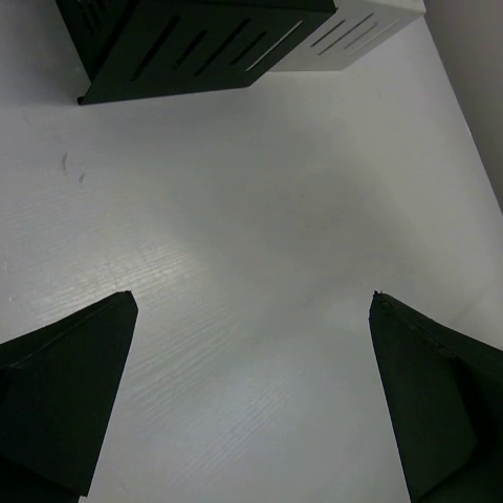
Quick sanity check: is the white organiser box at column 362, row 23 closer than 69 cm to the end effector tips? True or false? True.
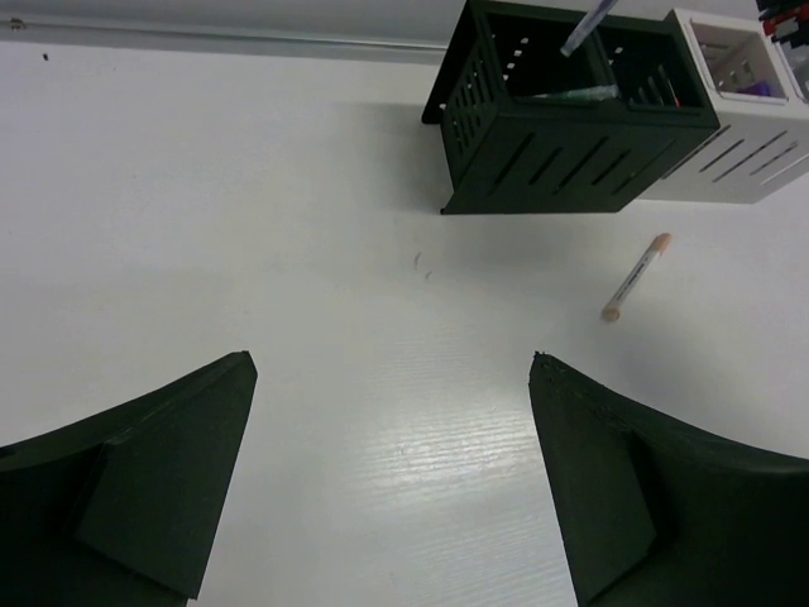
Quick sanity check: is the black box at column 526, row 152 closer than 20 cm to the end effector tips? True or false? False.
